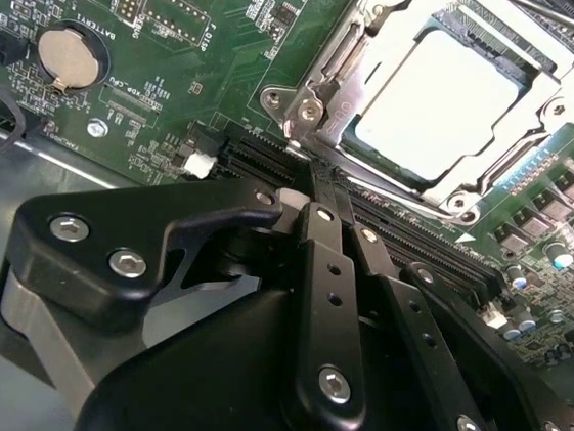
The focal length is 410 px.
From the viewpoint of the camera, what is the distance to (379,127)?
0.139 meters

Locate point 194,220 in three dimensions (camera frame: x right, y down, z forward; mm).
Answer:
(-20, 1, 90)

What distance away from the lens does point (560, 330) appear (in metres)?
0.208

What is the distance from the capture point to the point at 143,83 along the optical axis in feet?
0.472

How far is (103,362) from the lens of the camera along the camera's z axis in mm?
64

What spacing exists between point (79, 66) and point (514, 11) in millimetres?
140

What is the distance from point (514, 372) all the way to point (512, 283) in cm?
10.4

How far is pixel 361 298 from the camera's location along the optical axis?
10.5 centimetres

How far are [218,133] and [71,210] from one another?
70 mm

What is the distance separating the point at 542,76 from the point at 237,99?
101 millimetres

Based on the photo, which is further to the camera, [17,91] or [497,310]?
[497,310]

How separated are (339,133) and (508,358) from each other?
8.6 centimetres

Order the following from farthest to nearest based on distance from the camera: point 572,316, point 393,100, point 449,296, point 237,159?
point 572,316
point 237,159
point 393,100
point 449,296

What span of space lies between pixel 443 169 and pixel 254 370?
110mm

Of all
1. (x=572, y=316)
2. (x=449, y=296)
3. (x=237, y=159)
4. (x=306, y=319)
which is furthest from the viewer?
(x=572, y=316)

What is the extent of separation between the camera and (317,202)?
12.4cm

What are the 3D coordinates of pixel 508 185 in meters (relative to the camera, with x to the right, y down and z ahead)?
(0.087, -0.012, 0.158)

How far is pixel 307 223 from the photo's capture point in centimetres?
11.0

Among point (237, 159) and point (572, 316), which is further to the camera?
point (572, 316)

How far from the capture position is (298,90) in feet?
0.453

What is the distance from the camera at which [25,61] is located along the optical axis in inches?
5.61

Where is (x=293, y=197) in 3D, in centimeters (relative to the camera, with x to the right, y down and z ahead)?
(0.2, -0.6, 12.7)

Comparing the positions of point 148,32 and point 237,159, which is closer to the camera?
point 148,32
